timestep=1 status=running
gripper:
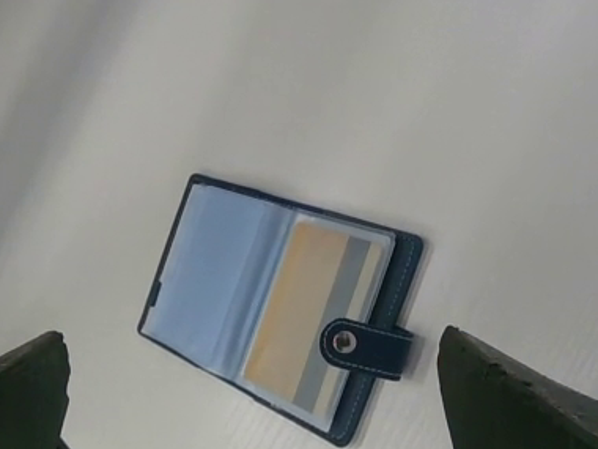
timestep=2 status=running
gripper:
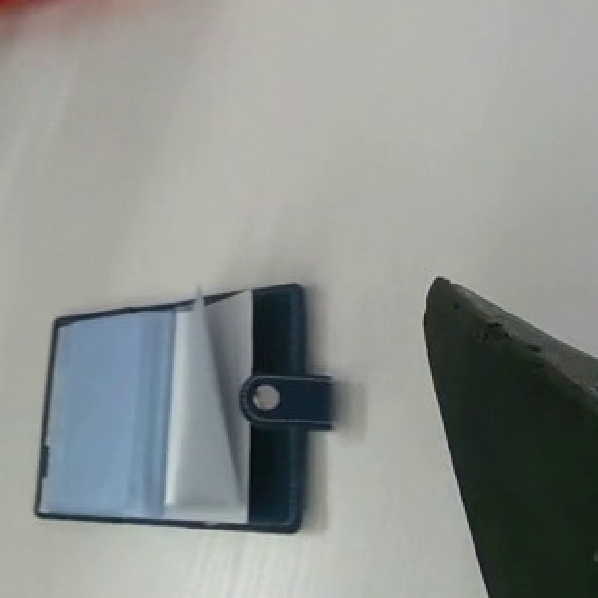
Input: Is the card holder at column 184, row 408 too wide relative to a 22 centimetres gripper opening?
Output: No.
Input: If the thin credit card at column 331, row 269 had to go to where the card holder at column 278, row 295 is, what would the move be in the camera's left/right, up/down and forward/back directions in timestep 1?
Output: Left 2.5 centimetres, down 1.3 centimetres and forward 1.6 centimetres.
